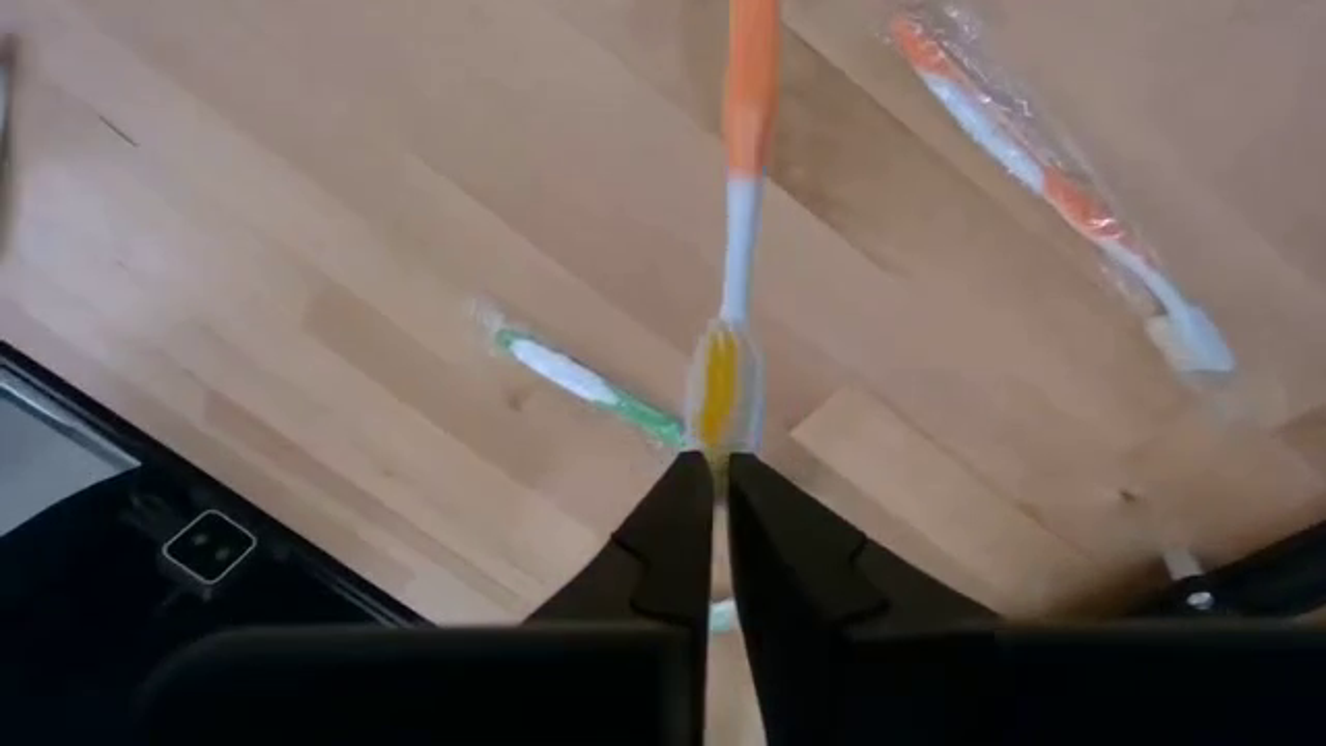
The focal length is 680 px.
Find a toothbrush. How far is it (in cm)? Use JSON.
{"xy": [726, 384], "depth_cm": 11.9}
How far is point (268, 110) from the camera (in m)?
0.319
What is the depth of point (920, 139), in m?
0.252
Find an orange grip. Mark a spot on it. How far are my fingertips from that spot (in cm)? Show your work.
Where the fingertips would meet: at (725, 482), depth ≈ 10.9 cm
Orange grip: at (753, 54), depth ≈ 24.9 cm
Ahead = object depth - fingertip depth = 24.9 - 10.9 = 14.0 cm
Right of the fingertips ≈ 2.4 cm
Down from the fingertips ≈ -13.5 cm
Total distance = √(ahead² + right² + down²) = √(14.0² + 2.4² + (-13.5)²) = 19.6 cm
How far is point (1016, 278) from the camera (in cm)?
26.9
